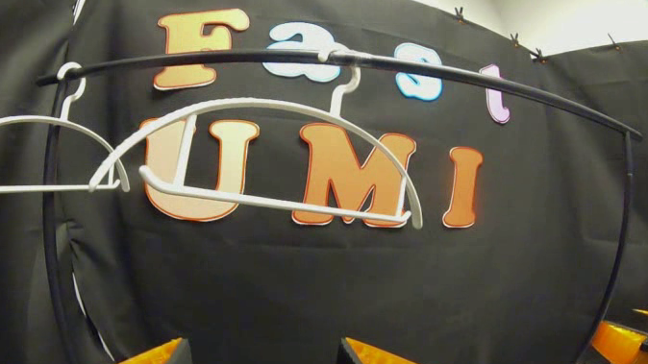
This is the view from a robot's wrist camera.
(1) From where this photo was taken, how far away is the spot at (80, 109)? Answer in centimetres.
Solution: 63.6 centimetres
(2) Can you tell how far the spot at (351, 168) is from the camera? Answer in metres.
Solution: 0.831 metres
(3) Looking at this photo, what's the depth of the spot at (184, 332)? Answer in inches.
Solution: 30.2 inches
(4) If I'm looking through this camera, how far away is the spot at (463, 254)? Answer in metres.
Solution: 0.941 metres
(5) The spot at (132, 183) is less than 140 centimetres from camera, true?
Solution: Yes
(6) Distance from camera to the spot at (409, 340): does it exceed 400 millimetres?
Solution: Yes
